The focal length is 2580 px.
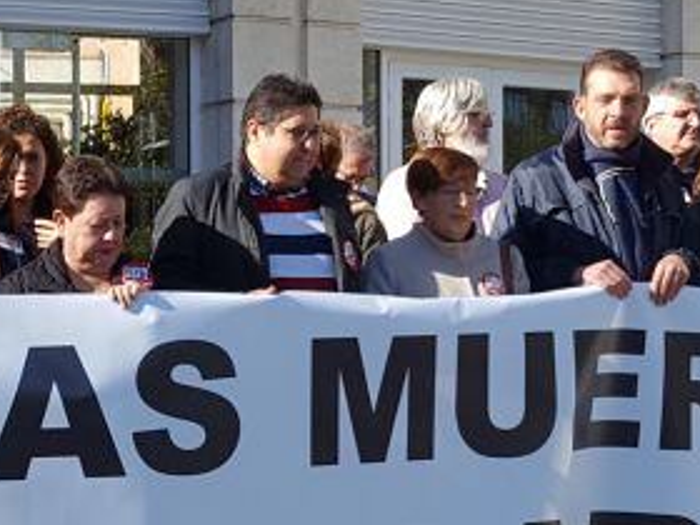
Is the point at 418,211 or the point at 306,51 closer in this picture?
the point at 418,211

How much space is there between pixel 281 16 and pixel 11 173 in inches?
273

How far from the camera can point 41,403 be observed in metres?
6.36

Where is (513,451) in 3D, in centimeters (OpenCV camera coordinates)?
(44, 50, 690)

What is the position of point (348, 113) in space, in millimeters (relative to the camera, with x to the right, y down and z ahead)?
(-9, -830, 14458)

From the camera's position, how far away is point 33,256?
7.89 m

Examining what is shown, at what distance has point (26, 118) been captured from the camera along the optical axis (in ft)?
26.8

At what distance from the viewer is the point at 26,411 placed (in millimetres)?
6341

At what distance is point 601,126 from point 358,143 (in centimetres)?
164

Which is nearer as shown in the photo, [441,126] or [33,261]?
[33,261]

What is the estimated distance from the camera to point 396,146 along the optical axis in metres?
15.2

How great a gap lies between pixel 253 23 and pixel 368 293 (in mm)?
7272

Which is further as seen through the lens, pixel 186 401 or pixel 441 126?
pixel 441 126

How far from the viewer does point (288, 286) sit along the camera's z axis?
7.18 meters

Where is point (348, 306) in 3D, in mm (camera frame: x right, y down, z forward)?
(-4, 115, 6784)

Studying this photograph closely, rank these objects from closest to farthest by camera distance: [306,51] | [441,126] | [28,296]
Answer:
[28,296]
[441,126]
[306,51]

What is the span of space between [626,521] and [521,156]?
8.79m

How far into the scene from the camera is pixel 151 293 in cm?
653

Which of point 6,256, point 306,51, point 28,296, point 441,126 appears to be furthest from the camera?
point 306,51

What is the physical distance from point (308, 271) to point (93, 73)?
288 inches

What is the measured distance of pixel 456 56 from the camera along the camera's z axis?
1536cm

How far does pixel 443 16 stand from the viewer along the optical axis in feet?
49.9

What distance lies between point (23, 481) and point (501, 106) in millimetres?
9573
